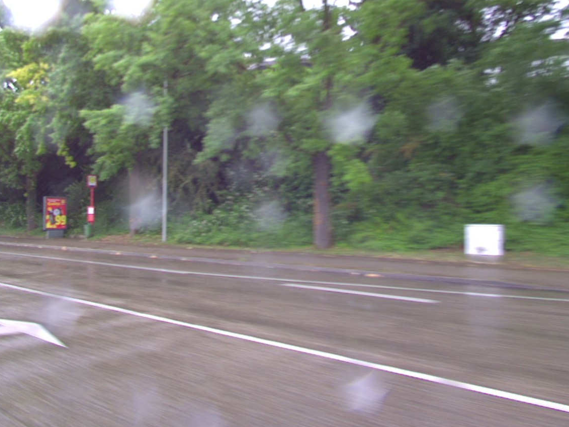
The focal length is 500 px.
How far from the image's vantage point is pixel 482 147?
17.0 metres

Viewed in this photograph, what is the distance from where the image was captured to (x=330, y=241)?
17239 mm

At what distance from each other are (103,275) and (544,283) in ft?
31.7

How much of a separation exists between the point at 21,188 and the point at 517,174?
28482mm

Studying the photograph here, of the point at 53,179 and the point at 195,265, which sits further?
the point at 53,179

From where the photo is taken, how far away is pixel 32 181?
1224 inches

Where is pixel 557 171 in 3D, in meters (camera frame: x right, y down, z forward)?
(8.15, -1.22, 15.40)

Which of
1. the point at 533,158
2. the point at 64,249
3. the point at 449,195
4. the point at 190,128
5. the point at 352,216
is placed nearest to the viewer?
the point at 533,158

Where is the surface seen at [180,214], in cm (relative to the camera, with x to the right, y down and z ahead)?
(-526, 3, 2540)

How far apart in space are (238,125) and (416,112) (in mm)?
6921

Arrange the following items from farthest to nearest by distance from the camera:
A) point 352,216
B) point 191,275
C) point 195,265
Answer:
point 352,216
point 195,265
point 191,275

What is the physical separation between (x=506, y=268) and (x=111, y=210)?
23301mm

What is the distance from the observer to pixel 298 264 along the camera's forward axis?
1435 cm

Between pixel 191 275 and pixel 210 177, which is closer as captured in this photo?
pixel 191 275

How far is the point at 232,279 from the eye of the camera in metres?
10.8

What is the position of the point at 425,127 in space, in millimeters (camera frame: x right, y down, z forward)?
(4899, -2913, 17731)

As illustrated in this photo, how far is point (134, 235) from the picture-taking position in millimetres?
24112

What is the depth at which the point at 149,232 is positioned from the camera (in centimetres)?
2486

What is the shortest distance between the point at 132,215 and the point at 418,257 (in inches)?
783

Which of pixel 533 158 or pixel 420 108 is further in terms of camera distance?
pixel 420 108

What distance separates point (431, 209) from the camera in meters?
17.2

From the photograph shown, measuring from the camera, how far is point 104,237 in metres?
25.6

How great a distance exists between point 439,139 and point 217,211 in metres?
10.3
